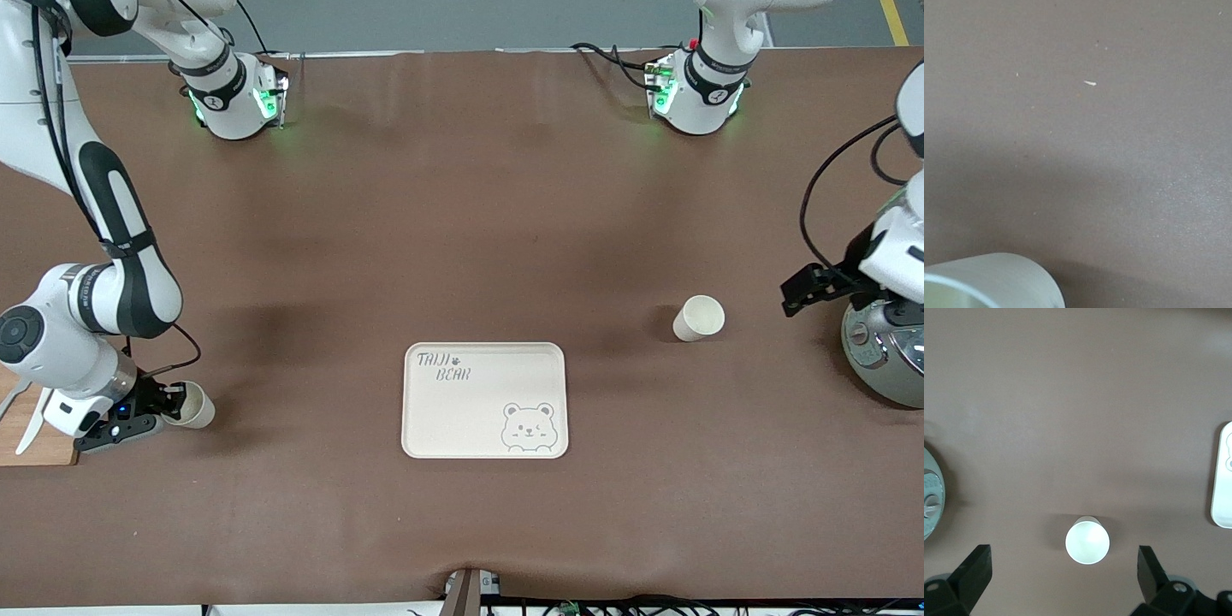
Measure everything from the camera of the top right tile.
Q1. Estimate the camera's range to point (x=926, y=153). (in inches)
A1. Close to 8.6in.

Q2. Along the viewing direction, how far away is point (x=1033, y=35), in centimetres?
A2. The camera is 22.2cm from point (x=1033, y=35).

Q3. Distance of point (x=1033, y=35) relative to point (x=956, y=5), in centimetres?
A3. It's about 4.5cm.

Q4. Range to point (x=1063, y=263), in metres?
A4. About 0.212m.

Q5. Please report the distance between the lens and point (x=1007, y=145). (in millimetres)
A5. The depth is 218mm.

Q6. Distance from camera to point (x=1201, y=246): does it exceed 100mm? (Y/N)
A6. Y

